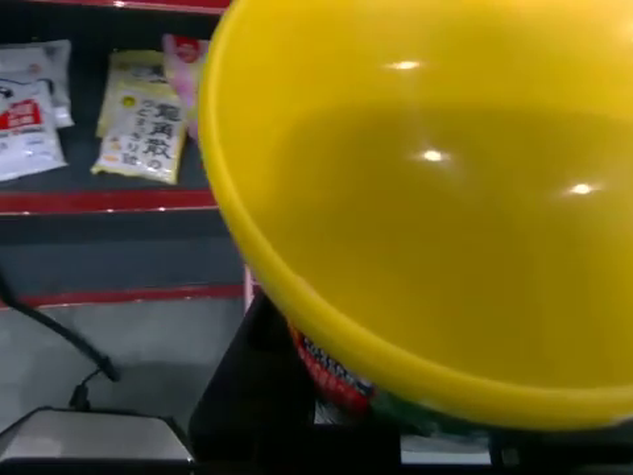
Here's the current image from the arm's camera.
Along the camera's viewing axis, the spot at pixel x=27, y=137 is 74.2 cm out.
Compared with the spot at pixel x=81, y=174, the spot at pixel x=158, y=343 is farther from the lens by 36.6 cm.
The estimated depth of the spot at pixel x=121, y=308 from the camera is 113.8 cm.
